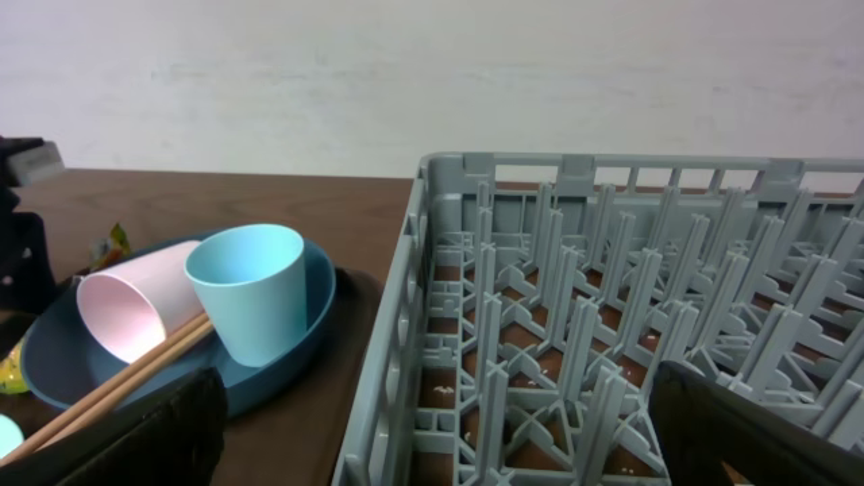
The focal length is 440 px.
Placing a thin print of this photo face down on a lightbox and looking down through the paper, which side would the light blue cup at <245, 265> appear on: right or left? Answer in JSON.

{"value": "right"}

Would a person facing the camera need to reach to their right to get the plate at <68, 365>? Answer in JSON.

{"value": "yes"}

